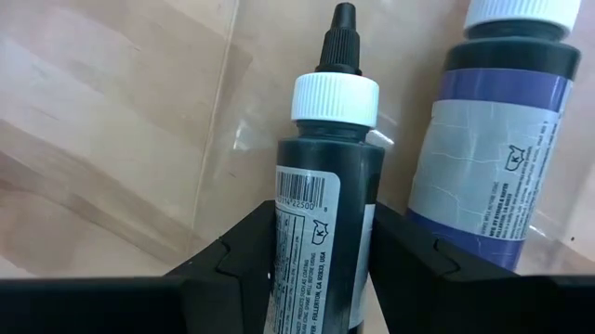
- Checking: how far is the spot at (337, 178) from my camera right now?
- 0.082 m
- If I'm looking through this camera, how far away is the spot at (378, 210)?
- 0.094 m
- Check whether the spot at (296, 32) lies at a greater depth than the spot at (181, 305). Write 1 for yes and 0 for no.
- 1
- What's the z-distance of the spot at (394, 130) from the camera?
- 0.119 m
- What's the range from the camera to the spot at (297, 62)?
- 0.116 m
